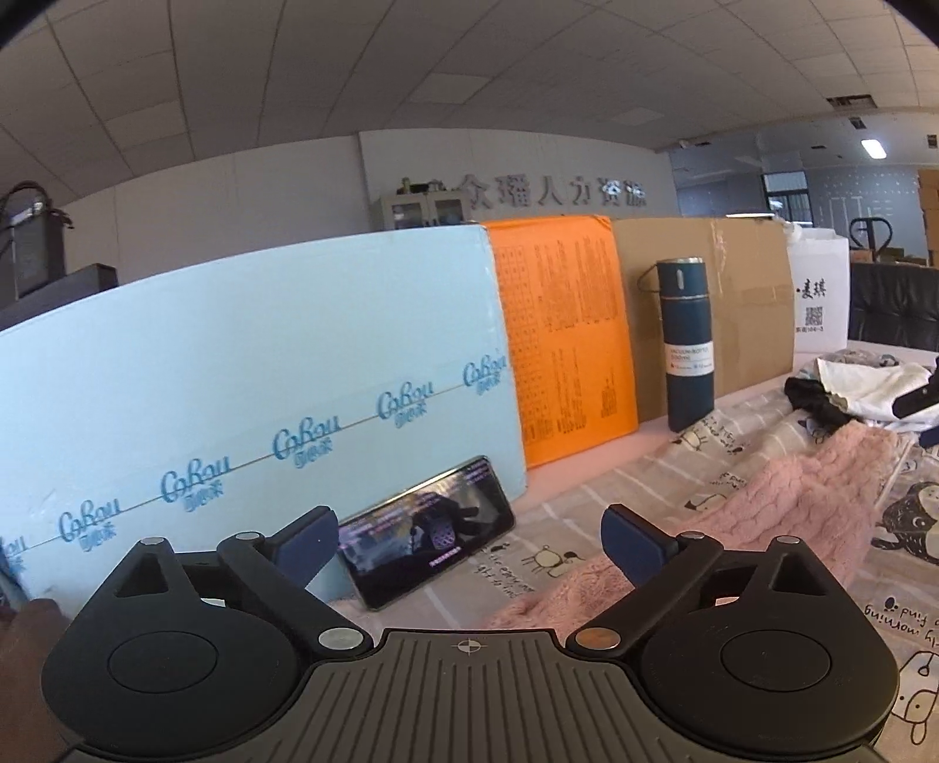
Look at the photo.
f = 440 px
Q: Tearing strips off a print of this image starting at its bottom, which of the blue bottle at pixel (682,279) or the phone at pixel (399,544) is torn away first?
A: the phone
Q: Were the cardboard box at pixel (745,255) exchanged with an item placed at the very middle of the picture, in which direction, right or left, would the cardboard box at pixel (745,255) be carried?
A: left
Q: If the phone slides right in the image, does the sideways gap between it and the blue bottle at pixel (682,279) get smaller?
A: yes
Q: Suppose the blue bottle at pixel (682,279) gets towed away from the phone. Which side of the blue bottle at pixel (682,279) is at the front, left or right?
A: right
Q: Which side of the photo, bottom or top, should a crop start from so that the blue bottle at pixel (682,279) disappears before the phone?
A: top
